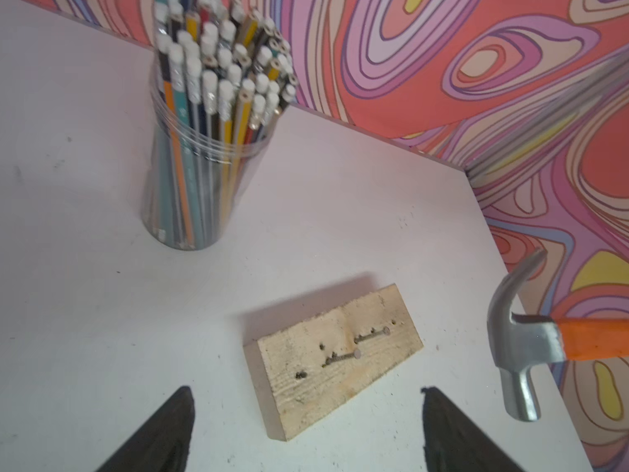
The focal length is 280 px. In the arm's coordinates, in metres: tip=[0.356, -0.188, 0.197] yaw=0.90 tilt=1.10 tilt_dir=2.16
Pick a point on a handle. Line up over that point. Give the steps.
Handle: pixel (594, 339)
Spot straight below the gripper: (190, 416)
Offset right in the image ≈ 0.198 m
Offset up in the image ≈ 0.037 m
Image right, in the arm's axes = (cos(yaw), sin(yaw)) = (cos(0.90), sin(0.90)) = (0.622, 0.783)
Image up, in the arm's axes = (-sin(yaw), cos(yaw)) = (-0.783, 0.622)
Move = offset right × image right + offset up × image up = 0.198 × (0.622, 0.783) + 0.037 × (-0.783, 0.622) = (0.094, 0.178) m
New position = tip + move = (0.356, -0.188) + (0.094, 0.178) = (0.450, -0.010) m
Distance to move = √(0.094² + 0.178²) = 0.201 m
Lined up to begin with (within 0.02 m)? 0.201 ≥ 0.02, so no
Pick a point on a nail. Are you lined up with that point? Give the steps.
Nail: pixel (335, 358)
Spot straight below the gripper: (190, 416)
Offset right in the image ≈ 0.108 m
Offset up in the image ≈ 0.044 m
Image right, in the arm's axes = (cos(yaw), sin(yaw)) = (cos(0.90), sin(0.90)) = (0.622, 0.783)
Image up, in the arm's axes = (-sin(yaw), cos(yaw)) = (-0.783, 0.622)
Move = offset right × image right + offset up × image up = 0.108 × (0.622, 0.783) + 0.044 × (-0.783, 0.622) = (0.033, 0.112) m
New position = tip + move = (0.356, -0.188) + (0.033, 0.112) = (0.389, -0.076) m
Distance to move = √(0.033² + 0.112²) = 0.117 m
Lined up (within 0.02 m)? 0.117 ≥ 0.02, so no
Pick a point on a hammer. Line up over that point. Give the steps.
Hammer: pixel (528, 339)
Spot straight below the gripper: (190, 416)
Offset right in the image ≈ 0.173 m
Offset up in the image ≈ 0.040 m
Image right, in the arm's axes = (cos(yaw), sin(yaw)) = (cos(0.90), sin(0.90)) = (0.622, 0.783)
Image up, in the arm's axes = (-sin(yaw), cos(yaw)) = (-0.783, 0.622)
Move = offset right × image right + offset up × image up = 0.173 × (0.622, 0.783) + 0.040 × (-0.783, 0.622) = (0.076, 0.160) m
New position = tip + move = (0.356, -0.188) + (0.076, 0.160) = (0.432, -0.028) m
Distance to move = √(0.076² + 0.160²) = 0.177 m
Lined up to begin with (within 0.02 m)? 0.177 ≥ 0.02, so no
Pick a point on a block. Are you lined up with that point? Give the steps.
Block: pixel (301, 388)
Spot straight below the gripper: (190, 416)
Offset right in the image ≈ 0.081 m
Offset up in the image ≈ 0.021 m
Image right, in the arm's axes = (cos(yaw), sin(yaw)) = (cos(0.90), sin(0.90)) = (0.622, 0.783)
Image up, in the arm's axes = (-sin(yaw), cos(yaw)) = (-0.783, 0.622)
Move = offset right × image right + offset up × image up = 0.081 × (0.622, 0.783) + 0.021 × (-0.783, 0.622) = (0.034, 0.076) m
New position = tip + move = (0.356, -0.188) + (0.034, 0.076) = (0.390, -0.112) m
Distance to move = √(0.034² + 0.076²) = 0.083 m
Lined up (within 0.02 m)? 0.083 ≥ 0.02, so no
